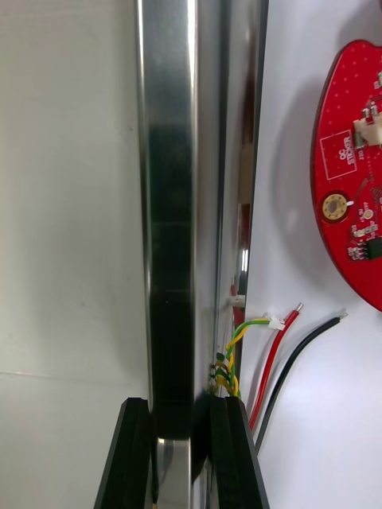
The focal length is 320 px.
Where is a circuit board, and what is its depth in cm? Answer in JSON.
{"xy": [354, 175], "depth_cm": 7.2}
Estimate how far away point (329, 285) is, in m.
0.097
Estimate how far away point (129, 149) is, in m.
0.089
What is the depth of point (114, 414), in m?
0.121
